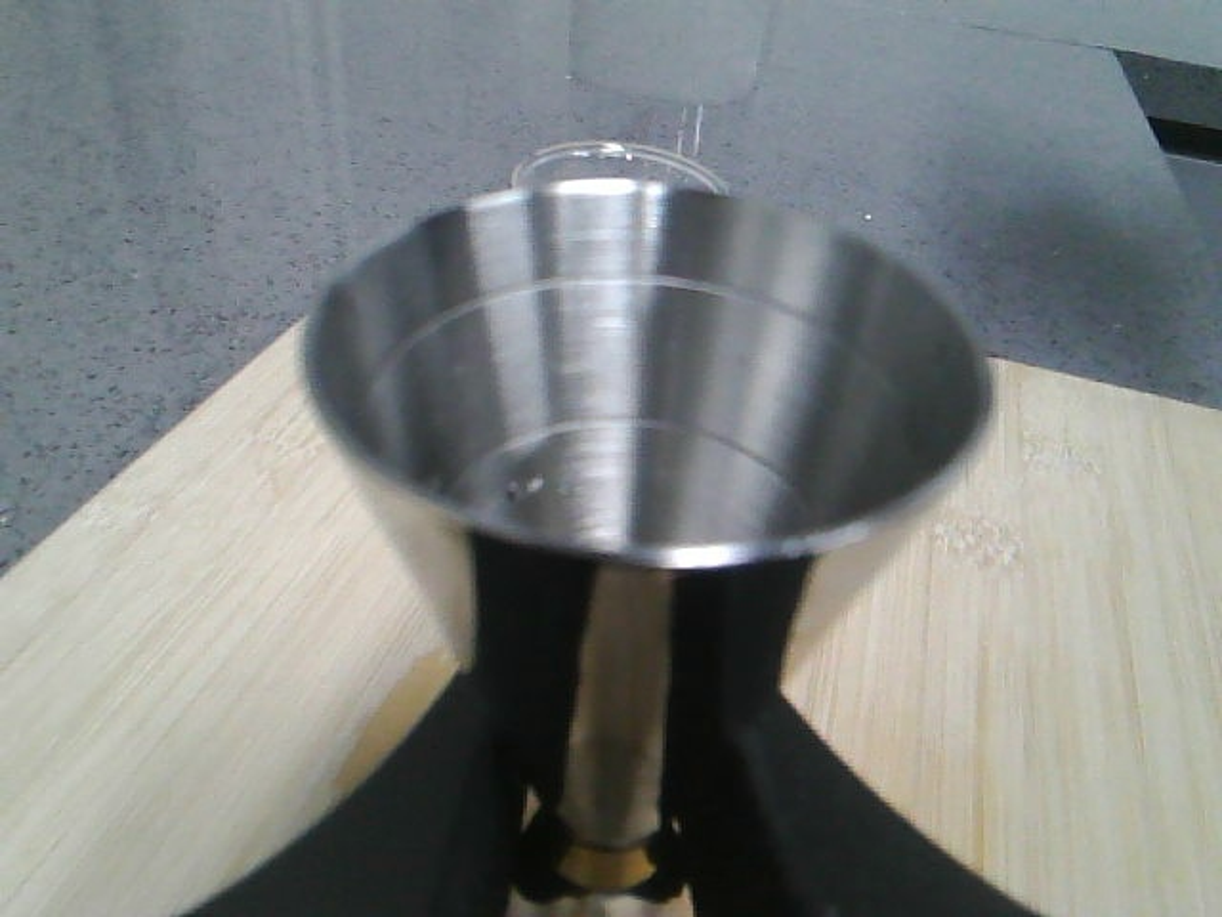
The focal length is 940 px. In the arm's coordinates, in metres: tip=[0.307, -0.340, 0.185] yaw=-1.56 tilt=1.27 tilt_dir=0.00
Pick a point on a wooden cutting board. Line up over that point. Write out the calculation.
Wooden cutting board: pixel (218, 644)
Where the gripper would land: (588, 891)
Error right in the image ≈ -0.072 m
Error up in the image ≈ 0.044 m
Image right, in the arm's axes = (cos(yaw), sin(yaw)) = (cos(-1.56), sin(-1.56)) = (0.011, -1.000)
Image up, in the arm's axes = (-sin(yaw), cos(yaw)) = (1.000, 0.011)
Move = error right * image right + error up * image up = -0.072 * (0.011, -1.000) + 0.044 * (1.000, 0.011) = (0.043, 0.072) m
Target = tip + move = (0.307, -0.340) + (0.043, 0.072) = (0.350, -0.268) m
Length of the move = sqrt(0.043^2 + 0.072^2) = 0.084 m
Lined up before moving (within 0.02 m)? 0.084 >= 0.02, so no
